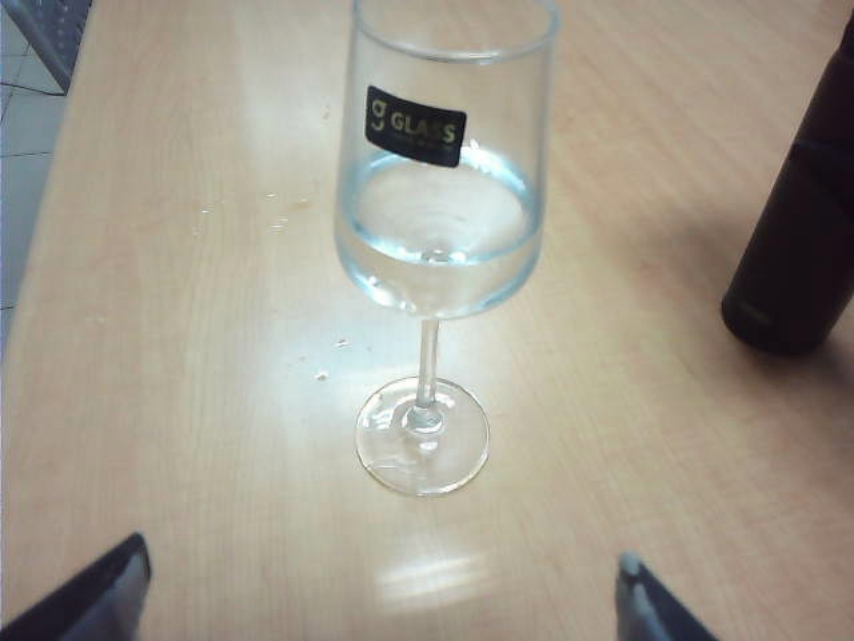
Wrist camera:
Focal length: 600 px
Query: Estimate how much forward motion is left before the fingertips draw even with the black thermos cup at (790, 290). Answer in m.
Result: Roughly 0.254 m ahead of the tips.
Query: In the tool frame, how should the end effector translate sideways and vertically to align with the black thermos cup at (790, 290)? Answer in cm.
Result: You'd move 21.0 cm right and 7.5 cm down.
